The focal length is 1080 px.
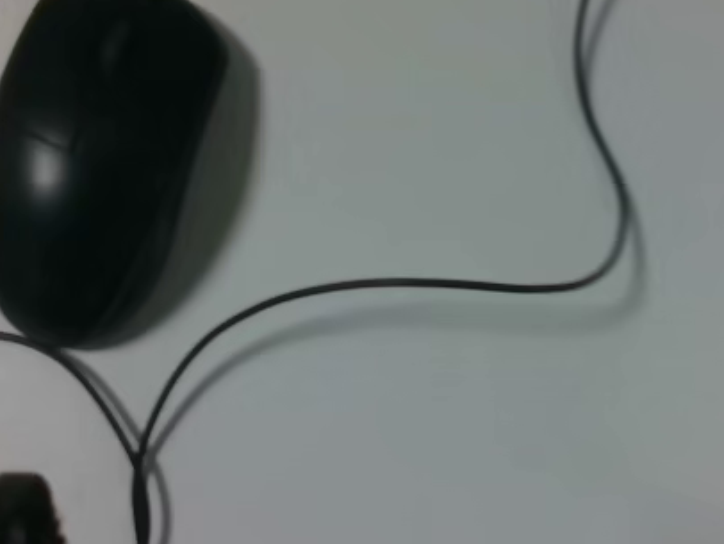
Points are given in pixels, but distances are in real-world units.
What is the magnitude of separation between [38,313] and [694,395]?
204 millimetres

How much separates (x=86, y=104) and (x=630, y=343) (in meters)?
0.183

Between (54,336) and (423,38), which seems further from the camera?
(423,38)

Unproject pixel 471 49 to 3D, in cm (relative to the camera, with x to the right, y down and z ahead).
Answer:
(3.6, -7.4, 35.8)

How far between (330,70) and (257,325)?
0.285 feet

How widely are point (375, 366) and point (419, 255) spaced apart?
38mm

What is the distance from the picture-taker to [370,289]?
1.148 ft

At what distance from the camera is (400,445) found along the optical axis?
34.5 centimetres

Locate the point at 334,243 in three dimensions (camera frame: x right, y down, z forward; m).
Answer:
(-0.009, -0.009, 0.352)

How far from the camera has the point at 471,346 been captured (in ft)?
1.141

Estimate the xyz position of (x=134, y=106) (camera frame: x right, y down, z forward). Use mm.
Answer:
(-66, -48, 322)

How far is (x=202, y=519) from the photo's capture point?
34.3 centimetres

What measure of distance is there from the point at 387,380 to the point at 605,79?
0.404 ft

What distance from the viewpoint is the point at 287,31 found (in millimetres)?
359

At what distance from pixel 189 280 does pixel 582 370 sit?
0.129 metres

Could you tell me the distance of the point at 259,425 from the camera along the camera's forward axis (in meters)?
0.346

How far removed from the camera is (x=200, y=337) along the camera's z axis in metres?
0.349

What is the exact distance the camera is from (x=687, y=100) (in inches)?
14.02

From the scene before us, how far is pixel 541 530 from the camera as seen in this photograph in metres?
0.342
